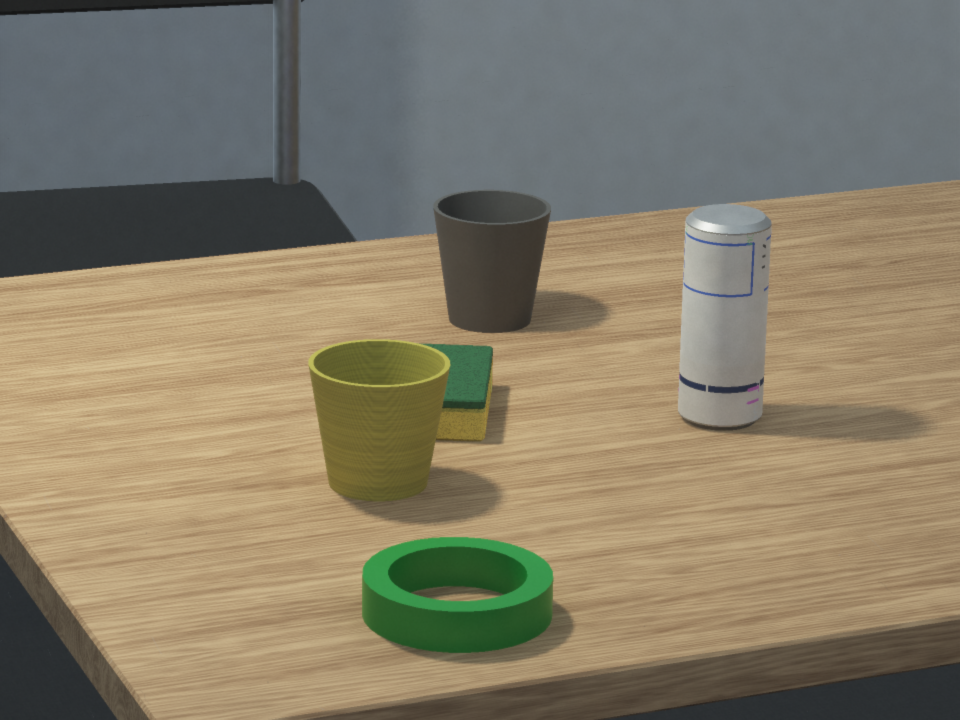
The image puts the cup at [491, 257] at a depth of 2.36 metres.
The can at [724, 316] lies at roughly 2.19 metres from the camera.
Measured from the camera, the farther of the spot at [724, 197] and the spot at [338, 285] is the spot at [724, 197].
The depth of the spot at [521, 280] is 2.38 metres.
